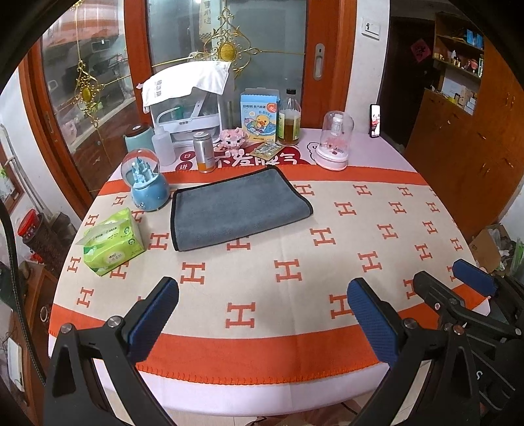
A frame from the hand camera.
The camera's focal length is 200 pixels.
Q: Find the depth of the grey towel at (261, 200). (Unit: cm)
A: It's roughly 46.0 centimetres from the lens.
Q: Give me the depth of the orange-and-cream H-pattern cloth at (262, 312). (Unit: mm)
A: Close to 306 millimetres.
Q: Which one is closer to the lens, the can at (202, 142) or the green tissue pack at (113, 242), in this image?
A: The green tissue pack is nearer the lens.
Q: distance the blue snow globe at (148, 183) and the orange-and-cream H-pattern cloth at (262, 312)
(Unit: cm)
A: Roughly 36.8 centimetres.
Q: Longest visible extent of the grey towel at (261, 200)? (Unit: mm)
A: Somewhere around 296 millimetres.
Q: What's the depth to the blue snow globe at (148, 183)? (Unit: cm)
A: I'd say 40.8 centimetres.
